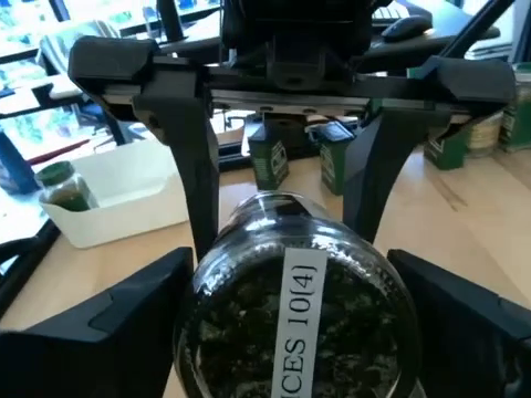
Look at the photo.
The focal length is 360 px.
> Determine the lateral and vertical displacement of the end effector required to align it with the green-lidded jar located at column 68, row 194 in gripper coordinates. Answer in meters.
0.25 left, 0.09 down
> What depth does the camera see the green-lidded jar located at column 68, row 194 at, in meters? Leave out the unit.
0.44
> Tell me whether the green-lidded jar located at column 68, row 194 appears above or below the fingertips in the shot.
above
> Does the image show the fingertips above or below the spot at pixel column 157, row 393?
above
